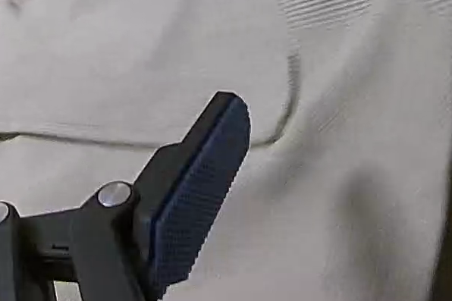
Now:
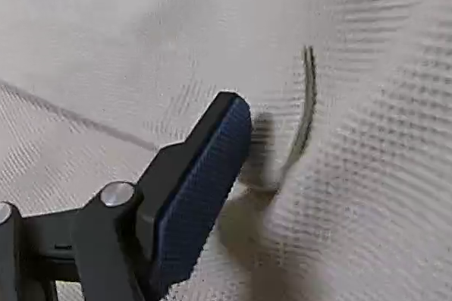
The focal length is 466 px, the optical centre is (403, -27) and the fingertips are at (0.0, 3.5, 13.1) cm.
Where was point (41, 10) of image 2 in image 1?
[40, 70]
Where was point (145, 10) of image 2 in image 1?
[139, 56]
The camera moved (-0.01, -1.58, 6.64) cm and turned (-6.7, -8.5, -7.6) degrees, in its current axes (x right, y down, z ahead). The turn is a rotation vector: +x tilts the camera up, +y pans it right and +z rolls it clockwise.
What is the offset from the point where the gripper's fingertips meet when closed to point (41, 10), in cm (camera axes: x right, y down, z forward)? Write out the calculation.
Match in image 1: (40, 70)
Lens distortion: too large to triangulate
Estimated depth ≈ 18.6 cm
Right of the camera ≈ -18.7 cm
Down from the camera ≈ 1.9 cm
From the fingertips = (right, down, depth) − fingertips = (-18.7, 1.9, 18.6) − (0.0, 3.5, 13.1) = (-18.7, -1.6, 5.5) cm
Would the fingertips close on that exact spot? no
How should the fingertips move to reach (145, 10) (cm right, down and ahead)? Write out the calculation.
Match in image 1: (139, 56)
Lens distortion: too large to triangulate
Estimated depth ≈ 17.1 cm
Right of the camera ≈ -10.7 cm
Down from the camera ≈ 1.5 cm
From the fingertips = (right, down, depth) − fingertips = (-10.7, 1.5, 17.1) − (0.0, 3.5, 13.1) = (-10.7, -2.0, 4.0) cm
Would the fingertips close on that exact spot? no
